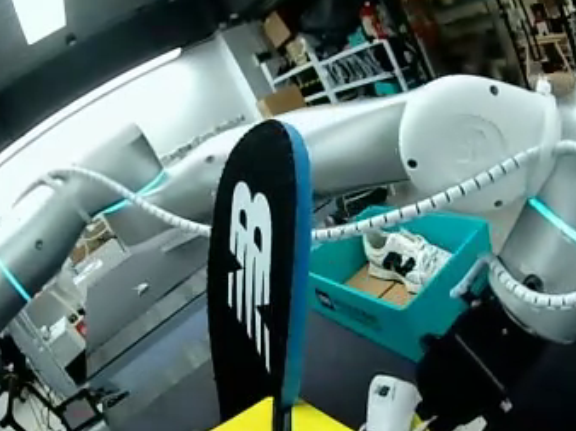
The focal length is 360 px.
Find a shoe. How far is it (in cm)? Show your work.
Pixel: (406, 258)
Opposite edges: (392, 279), (411, 235)
Size in the image = sqrt((411 - 392)^2 + (279 - 235)^2) = 48 px
Real size ≈ 11.4 cm
Depth = focal length * real size / size in the image = 360 * 11.4 / 48 = 85.5 cm
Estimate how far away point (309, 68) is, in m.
4.077
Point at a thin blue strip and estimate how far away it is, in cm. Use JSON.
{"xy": [542, 210], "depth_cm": 19.5}
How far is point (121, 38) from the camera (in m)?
3.681
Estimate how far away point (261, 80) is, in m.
4.686
